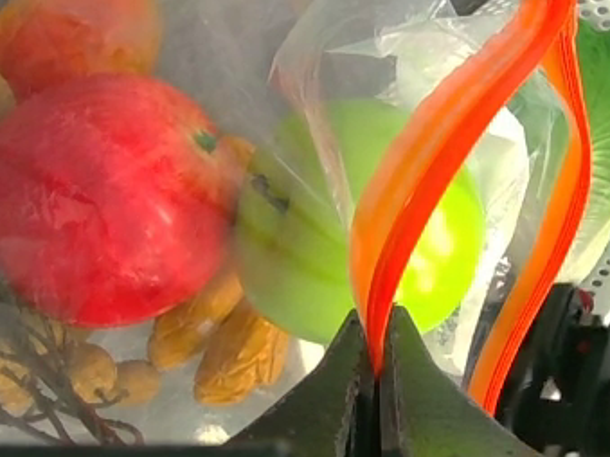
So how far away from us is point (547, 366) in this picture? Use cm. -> 33.0 cm
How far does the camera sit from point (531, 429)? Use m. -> 0.320 m
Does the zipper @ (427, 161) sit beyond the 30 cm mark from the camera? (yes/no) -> No
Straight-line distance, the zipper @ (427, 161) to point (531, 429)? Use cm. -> 23.1 cm
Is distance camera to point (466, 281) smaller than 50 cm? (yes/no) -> Yes
